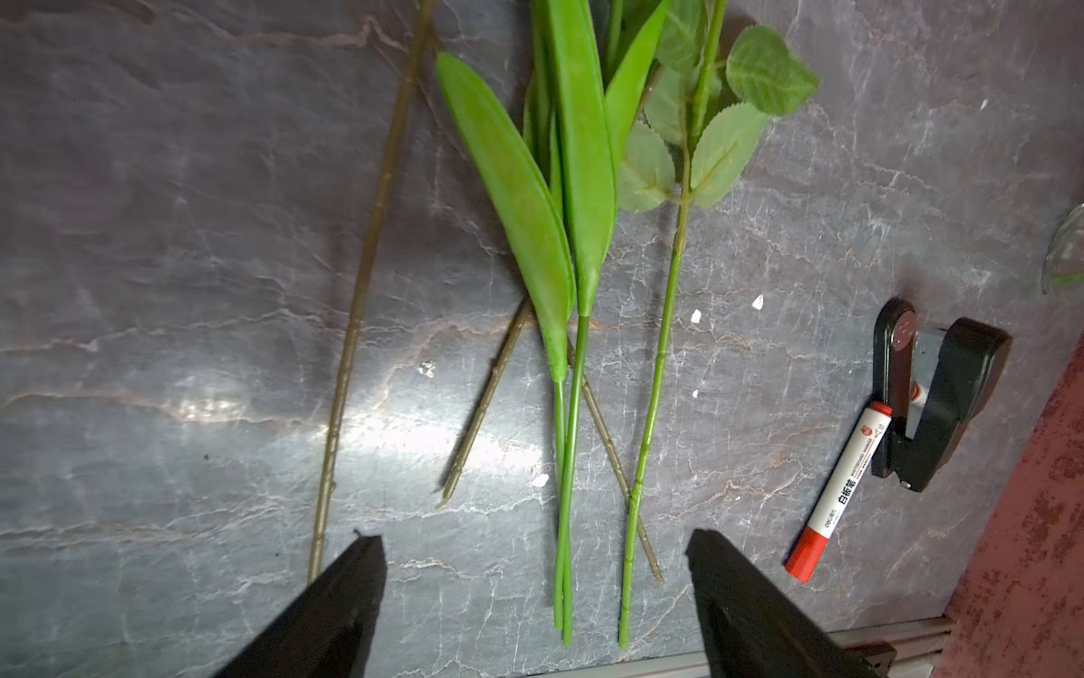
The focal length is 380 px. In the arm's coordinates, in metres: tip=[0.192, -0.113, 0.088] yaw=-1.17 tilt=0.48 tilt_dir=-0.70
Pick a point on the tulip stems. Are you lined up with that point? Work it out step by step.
Tulip stems: pixel (566, 499)
Where the gripper would land: (461, 417)
Gap right in the picture ~ 0.044 m
Gap up in the picture ~ -0.044 m
Picture right, in the arm's axes = (cos(yaw), sin(yaw)) = (cos(-1.17), sin(-1.17)) = (0.390, -0.921)
Picture up, in the arm's axes = (-sin(yaw), cos(yaw)) = (0.921, 0.390)
Move = gap right * picture right + gap up * picture up = 0.044 * (0.390, -0.921) + (-0.044) * (0.921, 0.390) = (-0.023, -0.058) m
New position = tip + move = (0.192, -0.113) + (-0.023, -0.058) = (0.169, -0.171) m
Length of the move = sqrt((-0.023)**2 + (-0.058)**2) = 0.062 m
Lined up (within 0.02 m)? 0.062 >= 0.02, so no
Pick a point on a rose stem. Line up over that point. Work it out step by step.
Rose stem: pixel (653, 409)
Where the gripper would land: (461, 417)
Gap right in the picture ~ 0.095 m
Gap up in the picture ~ -0.011 m, after correcting for the viewing angle (in raw pixels, the point is above the landing spot)
Picture right, in the arm's axes = (cos(yaw), sin(yaw)) = (cos(-1.17), sin(-1.17)) = (0.390, -0.921)
Picture up, in the arm's axes = (-sin(yaw), cos(yaw)) = (0.921, 0.390)
Move = gap right * picture right + gap up * picture up = 0.095 * (0.390, -0.921) + (-0.011) * (0.921, 0.390) = (0.027, -0.092) m
New position = tip + move = (0.192, -0.113) + (0.027, -0.092) = (0.219, -0.205) m
Length of the move = sqrt(0.027**2 + (-0.092)**2) = 0.096 m
Lined up before moving (within 0.02 m)? 0.096 >= 0.02, so no
